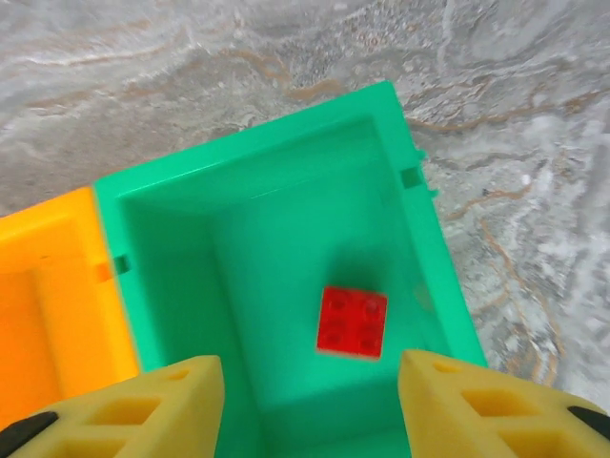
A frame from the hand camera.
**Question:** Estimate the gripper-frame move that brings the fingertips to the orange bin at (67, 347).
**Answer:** Left: 14.8 cm, down: 9.0 cm and forward: 10.5 cm.

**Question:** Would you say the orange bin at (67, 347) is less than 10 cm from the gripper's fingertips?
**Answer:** No.

